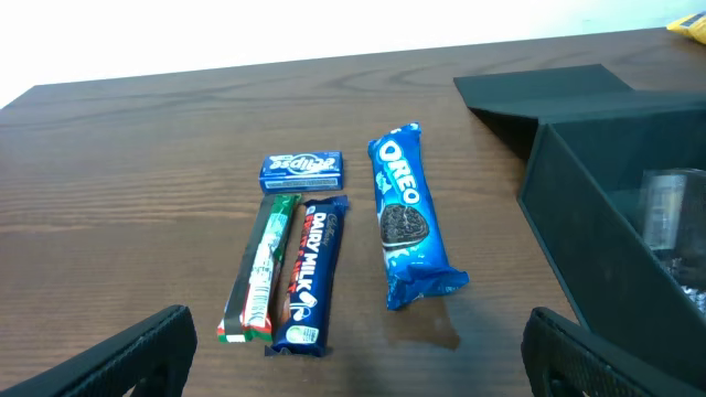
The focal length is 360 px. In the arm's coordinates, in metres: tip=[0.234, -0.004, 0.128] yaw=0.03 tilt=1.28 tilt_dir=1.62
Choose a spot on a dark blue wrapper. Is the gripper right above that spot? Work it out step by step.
Dark blue wrapper: at (302, 332)
Going straight down, the gripper lands: below the picture
Error right in the picture ≈ -0.043 m
Error up in the picture ≈ 0.061 m
Picture right, in the arm's axes = (cos(yaw), sin(yaw)) = (cos(0.03), sin(0.03)) = (1.000, 0.030)
Picture up, in the arm's axes = (-sin(yaw), cos(yaw)) = (-0.030, 1.000)
Move = error right * picture right + error up * picture up = -0.043 * (1.000, 0.030) + 0.061 * (-0.030, 1.000) = (-0.045, 0.060) m
Target = tip + move = (0.234, -0.004) + (-0.045, 0.060) = (0.189, 0.056) m
Distance to move = sqrt((-0.045)^2 + 0.060^2) = 0.075 m
Lined up (within 0.02 m)? 0.075 >= 0.02, so no
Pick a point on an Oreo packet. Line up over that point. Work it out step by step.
Oreo packet: at (423, 276)
Going straight down, the gripper lands: below the picture
Error right in the picture ≈ 0.036 m
Error up in the picture ≈ 0.088 m
Picture right, in the arm's axes = (cos(yaw), sin(yaw)) = (cos(0.03), sin(0.03)) = (1.000, 0.030)
Picture up, in the arm's axes = (-sin(yaw), cos(yaw)) = (-0.030, 1.000)
Move = error right * picture right + error up * picture up = 0.036 * (1.000, 0.030) + 0.088 * (-0.030, 1.000) = (0.033, 0.089) m
Target = tip + move = (0.234, -0.004) + (0.033, 0.089) = (0.267, 0.085) m
Distance to move = sqrt(0.033^2 + 0.089^2) = 0.095 m
Lined up already (within 0.02 m)? 0.095 >= 0.02, so no
